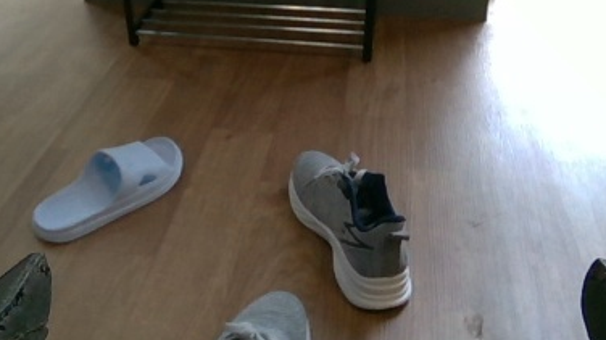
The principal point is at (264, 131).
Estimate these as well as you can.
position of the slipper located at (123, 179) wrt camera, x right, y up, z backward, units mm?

-189, -66, -865

